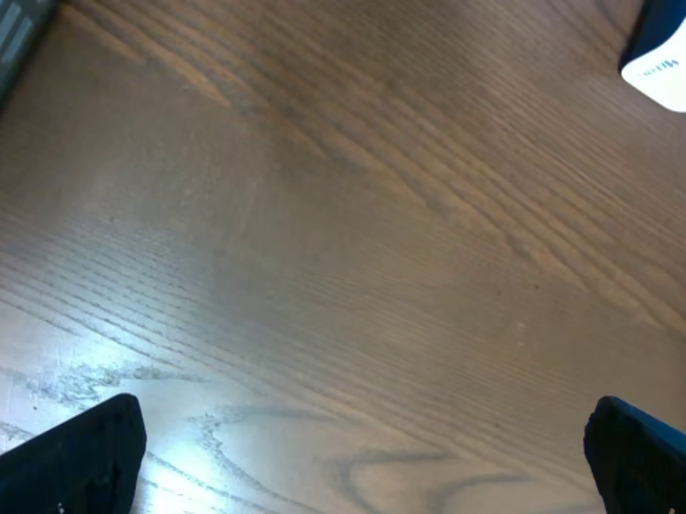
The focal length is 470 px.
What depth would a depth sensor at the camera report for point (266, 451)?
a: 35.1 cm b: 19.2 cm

a

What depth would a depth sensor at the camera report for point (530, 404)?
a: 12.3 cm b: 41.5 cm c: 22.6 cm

b

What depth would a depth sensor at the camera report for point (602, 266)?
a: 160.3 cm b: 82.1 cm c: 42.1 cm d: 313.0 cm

c

